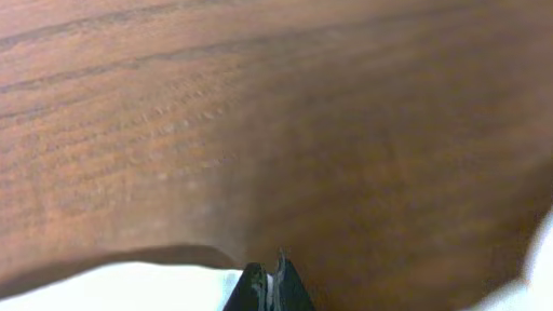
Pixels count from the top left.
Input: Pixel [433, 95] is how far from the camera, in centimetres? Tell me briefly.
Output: Pixel [433, 95] sits 9.9 centimetres from the camera.
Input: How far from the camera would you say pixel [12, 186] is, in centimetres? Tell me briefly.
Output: In this image, the depth of pixel [12, 186] is roughly 12.2 centimetres.
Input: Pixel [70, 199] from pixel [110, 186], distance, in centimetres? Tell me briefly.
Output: From pixel [70, 199] to pixel [110, 186] it is 1.6 centimetres.
